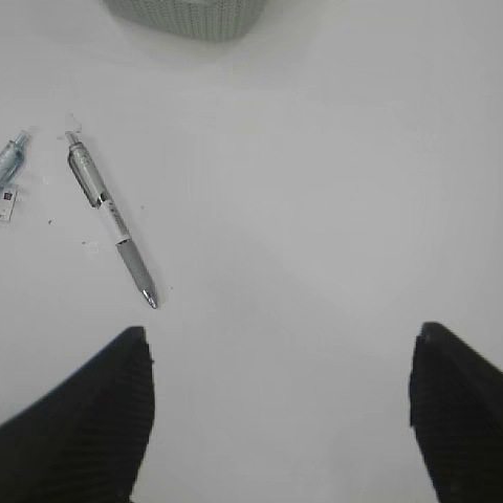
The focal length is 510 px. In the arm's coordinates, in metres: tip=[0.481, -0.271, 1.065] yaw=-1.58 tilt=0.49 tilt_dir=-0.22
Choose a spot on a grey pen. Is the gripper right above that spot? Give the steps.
Grey pen: at (81, 162)
Where the gripper would land: (233, 284)
Error right in the image ~ -0.114 m
Error up in the image ~ 0.093 m
Image right, in the arm's axes = (cos(yaw), sin(yaw)) = (cos(-1.58), sin(-1.58)) = (-0.009, -1.000)
Image up, in the arm's axes = (-sin(yaw), cos(yaw)) = (1.000, -0.009)
Move = error right * image right + error up * image up = -0.114 * (-0.009, -1.000) + 0.093 * (1.000, -0.009) = (0.094, 0.113) m
New position = tip + move = (0.481, -0.271) + (0.094, 0.113) = (0.575, -0.158) m
Distance to move = sqrt(0.094**2 + 0.113**2) = 0.147 m
Lined up (within 0.02 m)? 0.147 >= 0.02, so no
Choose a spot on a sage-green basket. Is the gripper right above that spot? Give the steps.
Sage-green basket: at (210, 20)
Where the gripper would land: (233, 284)
Error right in the image ~ -0.017 m
Error up in the image ~ 0.193 m
Image right, in the arm's axes = (cos(yaw), sin(yaw)) = (cos(-1.58), sin(-1.58)) = (-0.009, -1.000)
Image up, in the arm's axes = (-sin(yaw), cos(yaw)) = (1.000, -0.009)
Move = error right * image right + error up * image up = -0.017 * (-0.009, -1.000) + 0.193 * (1.000, -0.009) = (0.193, 0.015) m
New position = tip + move = (0.481, -0.271) + (0.193, 0.015) = (0.674, -0.256) m
Distance to move = sqrt(0.193**2 + 0.015**2) = 0.194 m
Lined up (within 0.02 m)? 0.194 >= 0.02, so no
